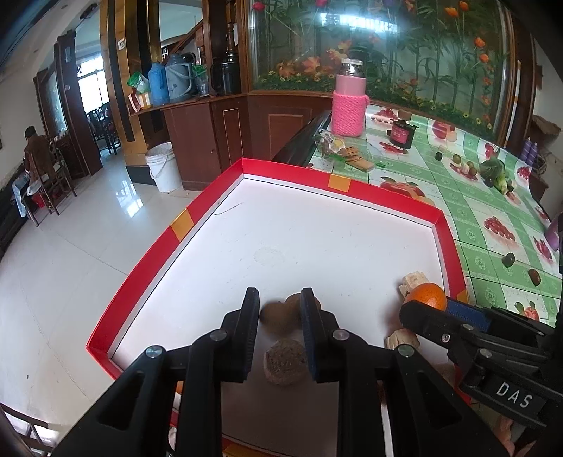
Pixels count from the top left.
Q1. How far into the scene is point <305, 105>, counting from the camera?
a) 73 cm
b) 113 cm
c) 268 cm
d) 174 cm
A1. b

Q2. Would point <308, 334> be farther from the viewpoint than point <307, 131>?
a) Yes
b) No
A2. b

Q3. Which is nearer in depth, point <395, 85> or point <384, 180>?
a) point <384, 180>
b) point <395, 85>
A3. a

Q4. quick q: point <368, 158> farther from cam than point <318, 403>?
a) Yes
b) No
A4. a

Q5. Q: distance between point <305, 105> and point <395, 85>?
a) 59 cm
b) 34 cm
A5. a

